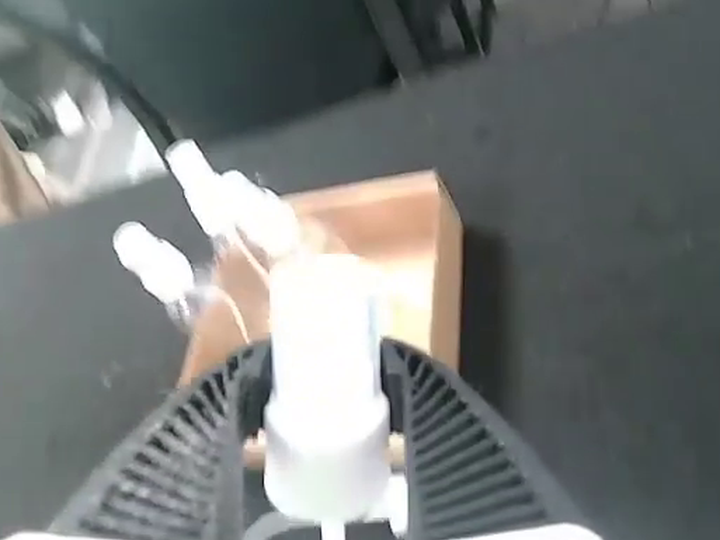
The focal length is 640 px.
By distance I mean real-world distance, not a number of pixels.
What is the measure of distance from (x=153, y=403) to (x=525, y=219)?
0.28 meters

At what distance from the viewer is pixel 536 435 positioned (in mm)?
322

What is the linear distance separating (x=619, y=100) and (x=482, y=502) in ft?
1.19

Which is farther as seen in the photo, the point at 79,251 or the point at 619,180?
the point at 79,251

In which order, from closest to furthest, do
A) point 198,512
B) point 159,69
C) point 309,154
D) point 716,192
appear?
point 198,512 → point 716,192 → point 309,154 → point 159,69

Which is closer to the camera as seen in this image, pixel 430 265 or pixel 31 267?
pixel 430 265

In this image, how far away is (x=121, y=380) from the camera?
1.540 feet

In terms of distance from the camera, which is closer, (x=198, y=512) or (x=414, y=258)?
(x=198, y=512)

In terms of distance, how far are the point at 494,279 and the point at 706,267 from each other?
4.23 inches

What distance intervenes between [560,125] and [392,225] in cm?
12.3

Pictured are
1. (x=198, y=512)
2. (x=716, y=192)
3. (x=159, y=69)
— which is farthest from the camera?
(x=159, y=69)

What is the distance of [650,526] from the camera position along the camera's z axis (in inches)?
11.17

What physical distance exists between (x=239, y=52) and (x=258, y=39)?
2.8 cm

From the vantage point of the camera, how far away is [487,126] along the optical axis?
0.43m

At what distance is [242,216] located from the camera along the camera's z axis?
32.7 cm

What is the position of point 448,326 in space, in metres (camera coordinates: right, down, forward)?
(0.049, 0.031, 0.352)

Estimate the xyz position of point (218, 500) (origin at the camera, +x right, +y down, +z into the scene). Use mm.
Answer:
(-20, 32, 88)

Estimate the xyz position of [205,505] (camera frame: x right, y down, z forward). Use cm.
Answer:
(-2.1, 3.2, 8.7)

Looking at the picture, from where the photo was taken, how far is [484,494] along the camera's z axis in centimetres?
9.0

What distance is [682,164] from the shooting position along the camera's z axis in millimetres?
355

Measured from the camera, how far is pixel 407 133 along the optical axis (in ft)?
1.50

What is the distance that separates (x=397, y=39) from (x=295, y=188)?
320 mm

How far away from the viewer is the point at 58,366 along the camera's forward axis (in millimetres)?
507
